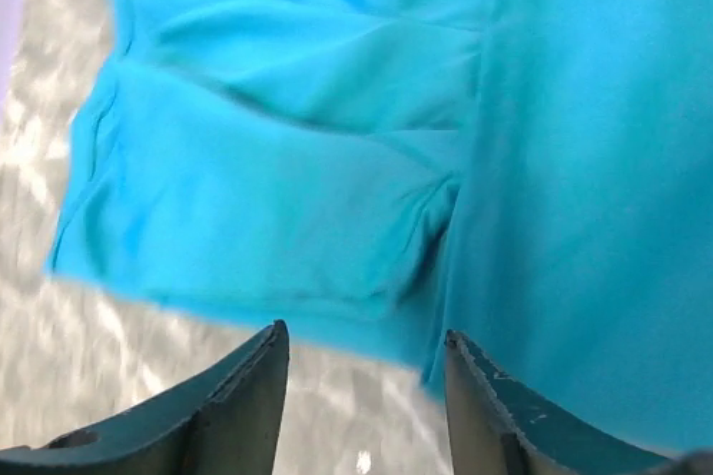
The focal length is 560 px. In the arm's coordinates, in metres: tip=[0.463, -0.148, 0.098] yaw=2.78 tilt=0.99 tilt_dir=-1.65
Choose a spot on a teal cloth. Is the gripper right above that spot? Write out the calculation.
Teal cloth: pixel (553, 145)
Spot straight below the gripper: (445, 333)
Error right in the image ≈ 0.040 m
Error up in the image ≈ 0.070 m
Image right, in the arm's axes = (cos(yaw), sin(yaw)) = (cos(2.78), sin(2.78)) = (-0.935, 0.354)
Image up, in the arm's axes = (-sin(yaw), cos(yaw)) = (-0.354, -0.935)
Move = error right * image right + error up * image up = 0.040 * (-0.935, 0.354) + 0.070 * (-0.354, -0.935) = (-0.062, -0.051) m
Target = tip + move = (0.463, -0.148) + (-0.062, -0.051) = (0.401, -0.199) m
Length of the move = sqrt((-0.062)^2 + (-0.051)^2) = 0.080 m
Lined up (within 0.02 m)? 0.080 >= 0.02, so no
